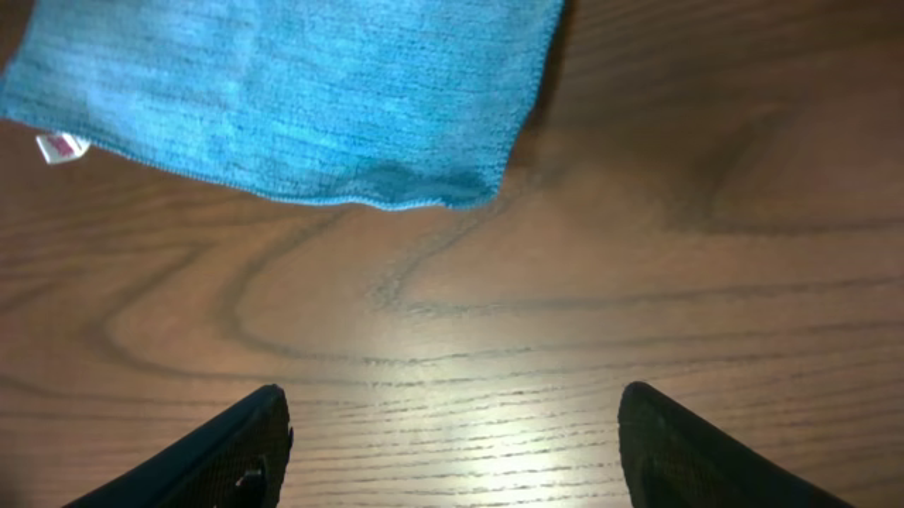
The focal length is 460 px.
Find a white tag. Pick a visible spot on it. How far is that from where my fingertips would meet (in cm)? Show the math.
Where the fingertips would meet: at (446, 420), depth: about 9.5 cm
White tag: at (64, 147), depth: about 26.6 cm
Forward = object depth - fingertip depth = 26.6 - 9.5 = 17.1 cm
Right of the fingertips: about -22.4 cm
Down from the fingertips: about -9.6 cm
Distance = sqrt(forward^2 + right^2 + down^2) = sqrt(17.1^2 + (-22.4)^2 + (-9.6)^2) = 29.8 cm
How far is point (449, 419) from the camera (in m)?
0.22
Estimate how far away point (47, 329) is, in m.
0.28
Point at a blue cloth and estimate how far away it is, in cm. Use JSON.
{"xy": [302, 100], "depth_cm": 22.2}
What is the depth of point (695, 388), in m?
0.19
